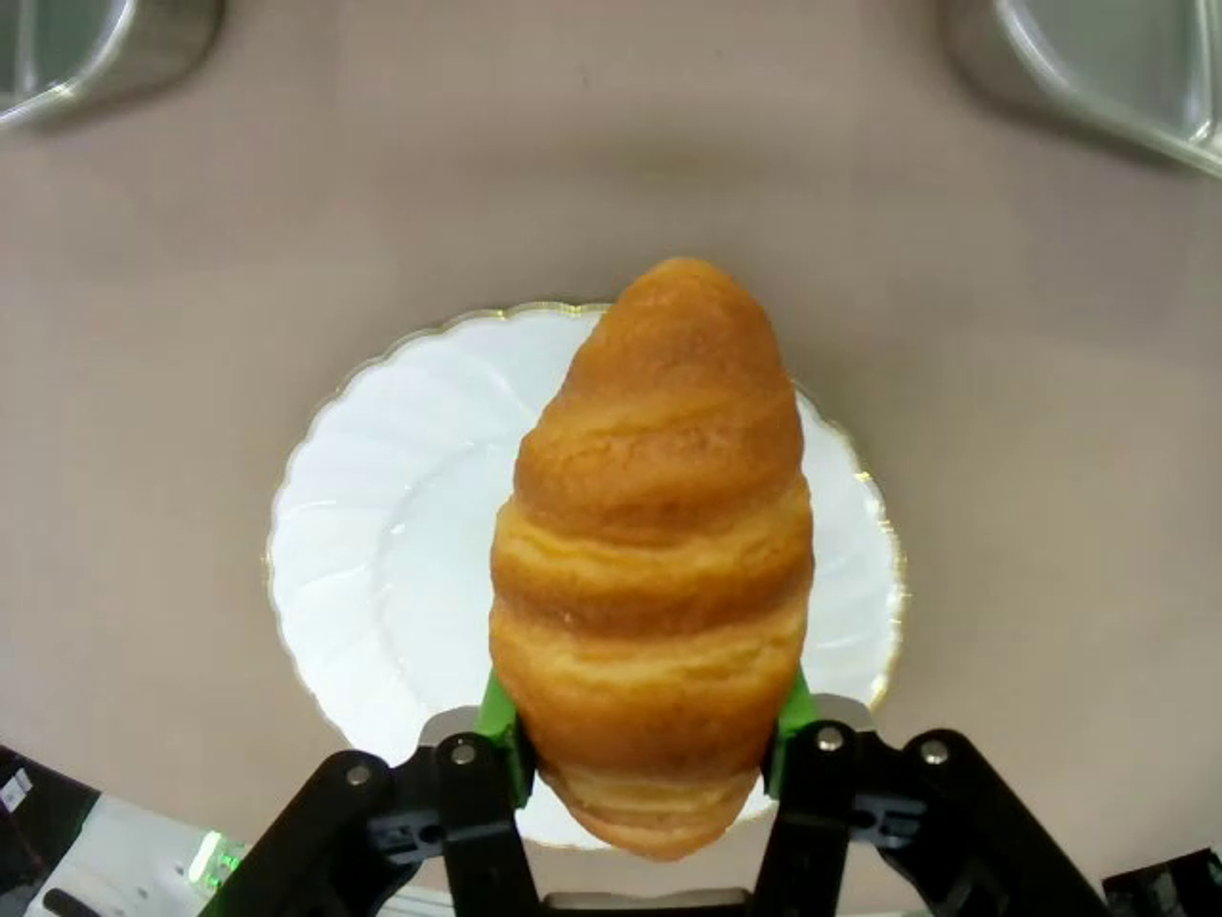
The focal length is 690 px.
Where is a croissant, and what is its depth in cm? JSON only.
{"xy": [653, 554], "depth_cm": 10.9}
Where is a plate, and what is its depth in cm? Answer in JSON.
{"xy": [380, 575], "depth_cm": 22.7}
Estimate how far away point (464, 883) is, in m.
0.082
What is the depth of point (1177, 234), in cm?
16.8
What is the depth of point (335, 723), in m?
0.253
